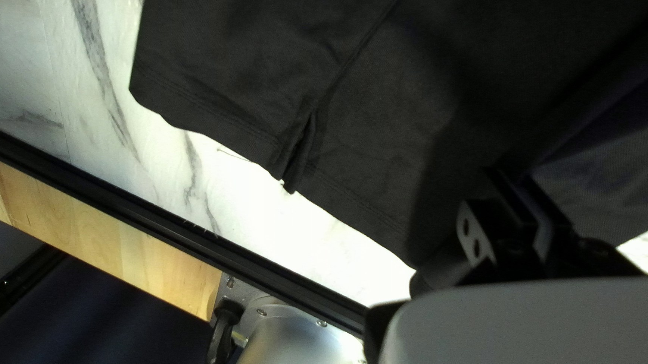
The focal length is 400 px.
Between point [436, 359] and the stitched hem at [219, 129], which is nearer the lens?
Point [436, 359].
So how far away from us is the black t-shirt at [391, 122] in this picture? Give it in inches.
Approximately 8.1 in.
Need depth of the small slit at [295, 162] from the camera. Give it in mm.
Approximately 238 mm.
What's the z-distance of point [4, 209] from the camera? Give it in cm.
Approximately 42.3 cm.
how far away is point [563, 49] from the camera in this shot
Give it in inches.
Approximately 6.3 in.
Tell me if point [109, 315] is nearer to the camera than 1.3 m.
Yes.
